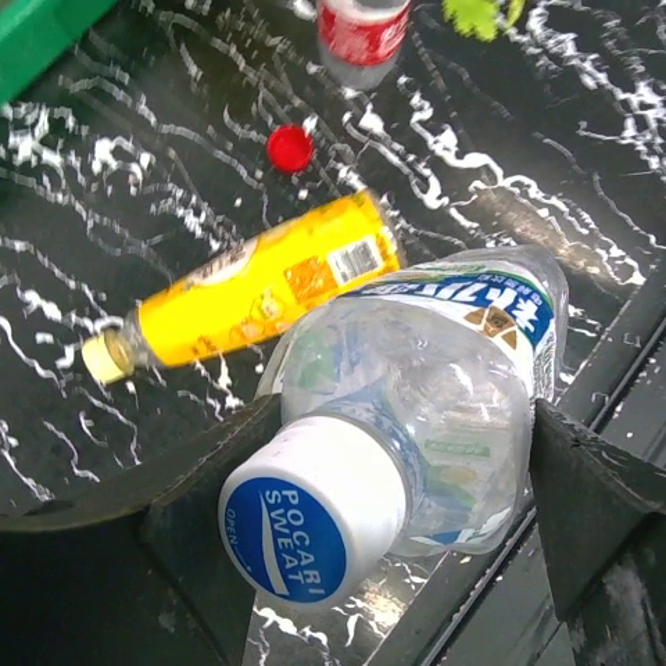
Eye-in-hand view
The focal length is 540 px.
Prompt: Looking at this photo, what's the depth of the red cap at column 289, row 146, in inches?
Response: ~16.1 in

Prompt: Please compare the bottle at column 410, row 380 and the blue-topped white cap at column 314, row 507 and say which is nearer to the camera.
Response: the blue-topped white cap

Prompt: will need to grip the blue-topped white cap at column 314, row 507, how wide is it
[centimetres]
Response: ~3.5 cm

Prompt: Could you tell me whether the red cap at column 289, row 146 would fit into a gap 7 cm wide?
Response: yes

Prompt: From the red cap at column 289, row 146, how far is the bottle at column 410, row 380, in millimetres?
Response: ~344 mm

